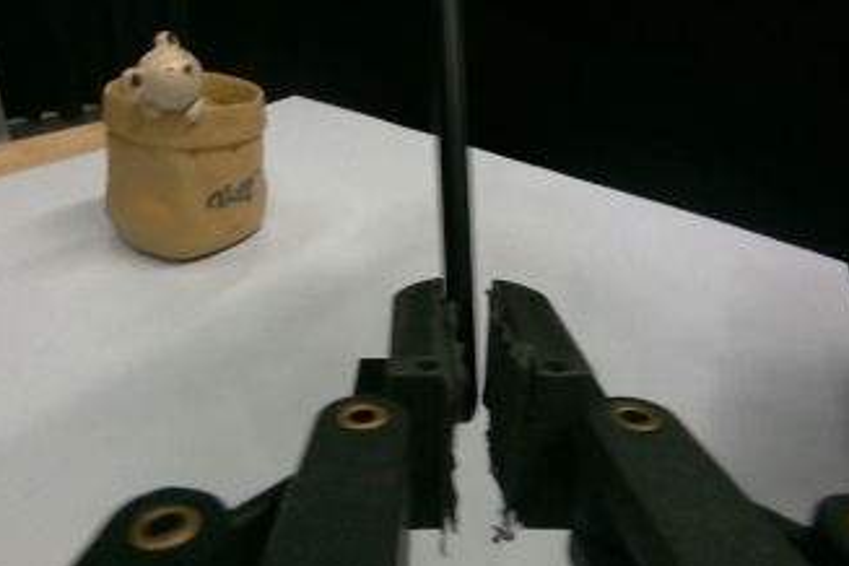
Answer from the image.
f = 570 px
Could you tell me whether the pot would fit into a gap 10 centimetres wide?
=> Yes.
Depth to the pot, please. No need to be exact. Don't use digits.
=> Twenty-seven centimetres.
